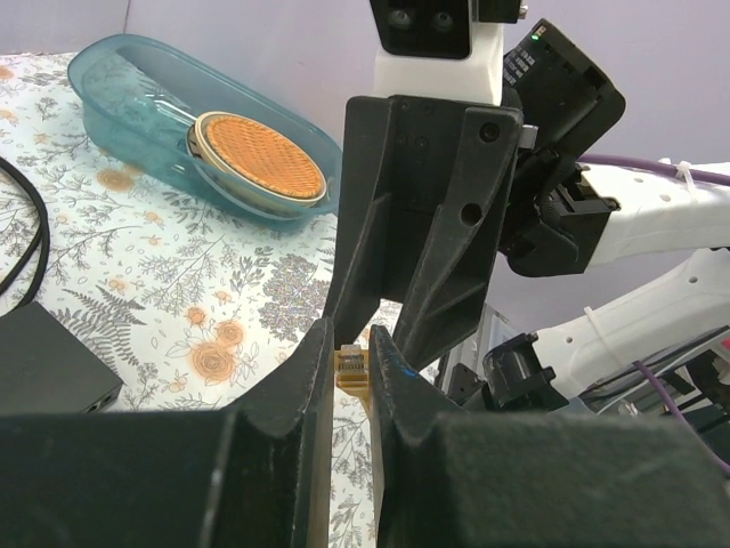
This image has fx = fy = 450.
Out of the point at column 527, row 290 and the point at column 473, row 50, which one is the farther away? The point at column 527, row 290.
which is deeper the point at column 64, row 117 or the point at column 395, row 225 The point at column 64, row 117.
From where this photo was taken, how far away is the point at column 193, row 39, in centimetres? Roughly 72.8 centimeters.
Q: distance between the point at column 193, row 39 and the point at column 395, row 225, in centimetres? Roughly 69.9 centimeters.
